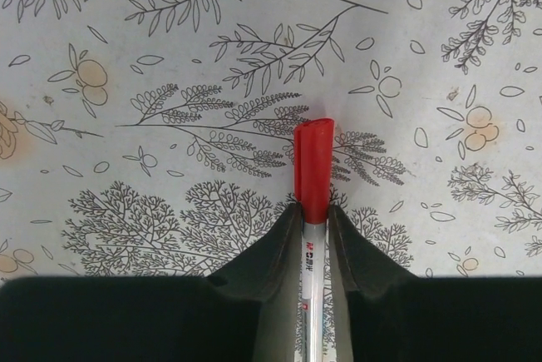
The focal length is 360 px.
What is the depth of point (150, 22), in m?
0.12
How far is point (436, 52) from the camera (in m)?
0.12
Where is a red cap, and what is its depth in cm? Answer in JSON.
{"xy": [313, 132], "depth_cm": 12.8}
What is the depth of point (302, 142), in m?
0.13
